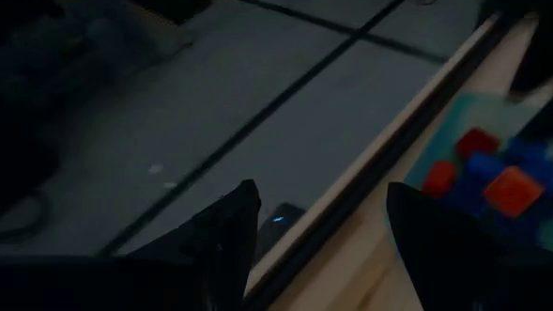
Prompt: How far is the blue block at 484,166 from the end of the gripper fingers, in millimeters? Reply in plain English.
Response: The blue block at 484,166 lies roughly 252 mm from the fingertips.

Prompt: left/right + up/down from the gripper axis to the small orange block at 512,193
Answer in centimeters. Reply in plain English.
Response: To center the small orange block at 512,193 on the tool axis, the gripper moves 17.7 cm right and 7.6 cm down.

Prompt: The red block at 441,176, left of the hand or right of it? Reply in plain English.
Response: With the gripper as reference, the red block at 441,176 sits to the right.

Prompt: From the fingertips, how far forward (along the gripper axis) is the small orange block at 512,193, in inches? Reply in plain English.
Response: Along the tool axis, the small orange block at 512,193 sits beyond the tool tip by 5.5 in.

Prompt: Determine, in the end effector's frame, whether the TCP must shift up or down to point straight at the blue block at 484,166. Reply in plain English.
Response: For pointing at the blue block at 484,166, the required vertical shift in the end effector's frame is down.

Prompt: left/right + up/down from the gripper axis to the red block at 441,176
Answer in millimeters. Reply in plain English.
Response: Aligning the claw with the red block at 441,176 in the gripper's frame takes 130 mm right and 78 mm down.

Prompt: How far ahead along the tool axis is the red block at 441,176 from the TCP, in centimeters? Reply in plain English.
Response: Along where the gripper points, the separation between its tips and the red block at 441,176 is 17.8 cm.

